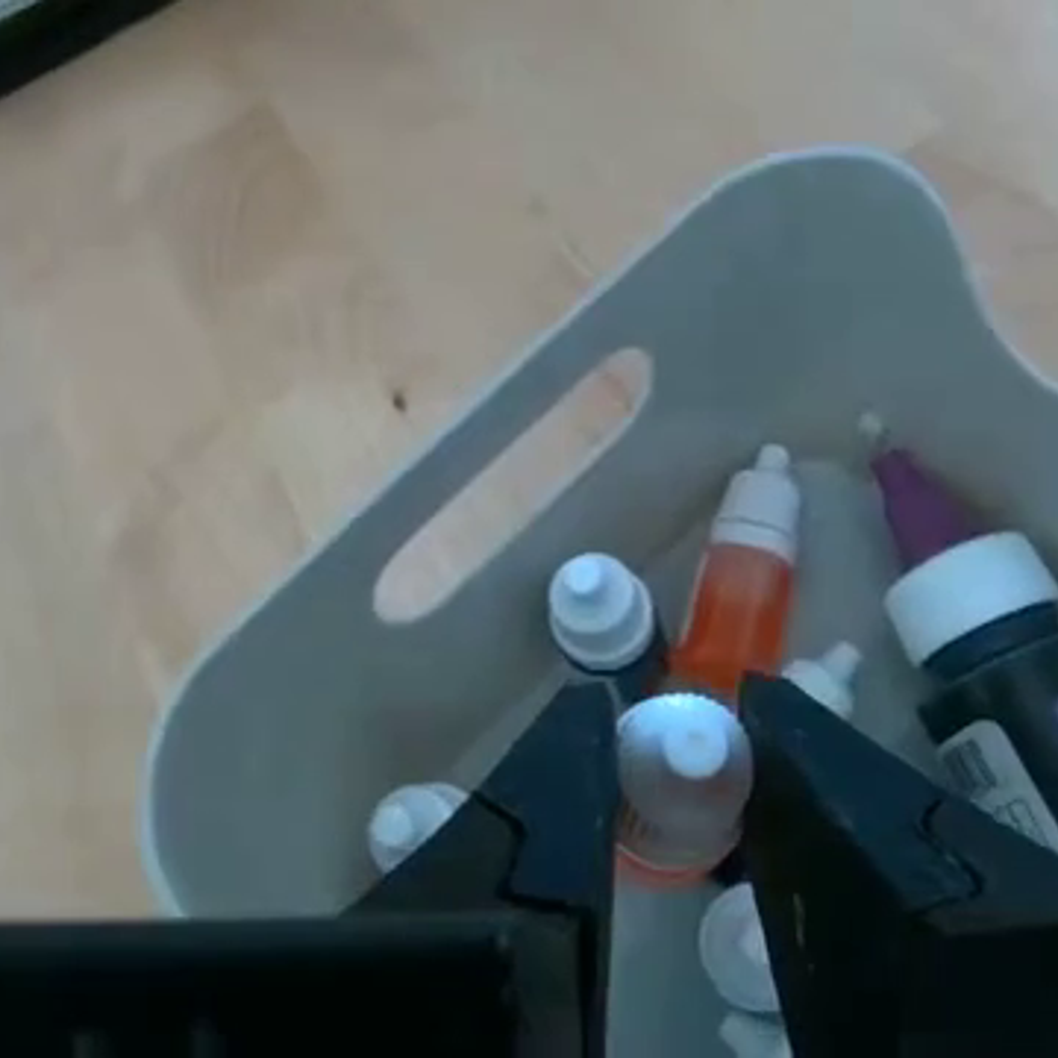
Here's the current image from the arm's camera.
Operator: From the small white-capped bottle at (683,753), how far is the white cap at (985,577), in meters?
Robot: 0.094 meters
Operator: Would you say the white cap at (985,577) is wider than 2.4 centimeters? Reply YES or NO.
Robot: NO
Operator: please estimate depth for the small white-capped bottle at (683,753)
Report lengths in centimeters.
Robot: 8.7 centimeters
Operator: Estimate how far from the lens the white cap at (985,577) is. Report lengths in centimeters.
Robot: 15.9 centimeters
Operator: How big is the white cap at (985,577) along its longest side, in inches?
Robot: 1.0 inches
